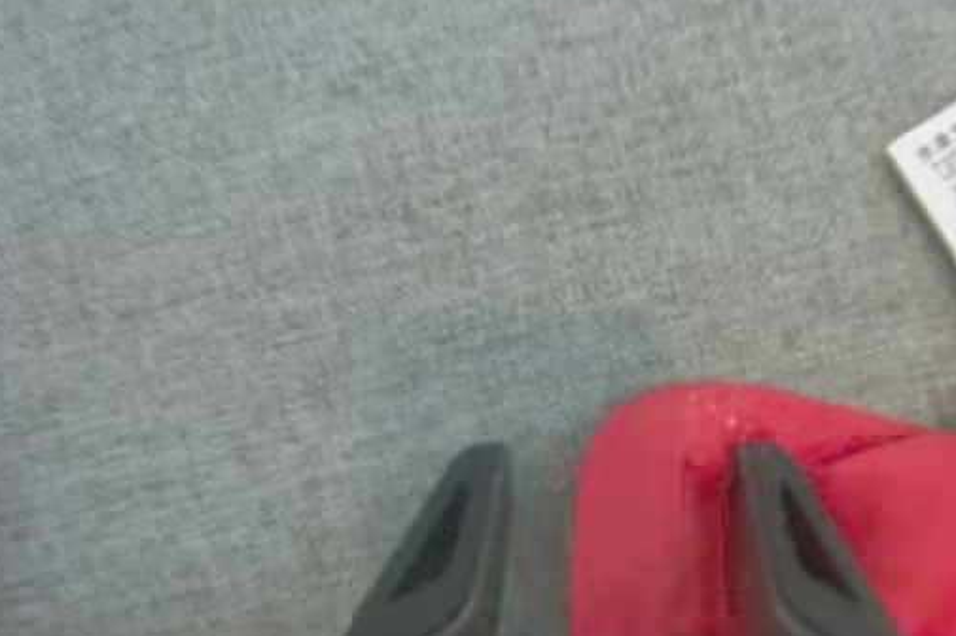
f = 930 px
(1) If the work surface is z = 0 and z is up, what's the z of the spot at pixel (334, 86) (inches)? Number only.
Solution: 0.0
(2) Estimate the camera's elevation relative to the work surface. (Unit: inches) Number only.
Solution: 4.2
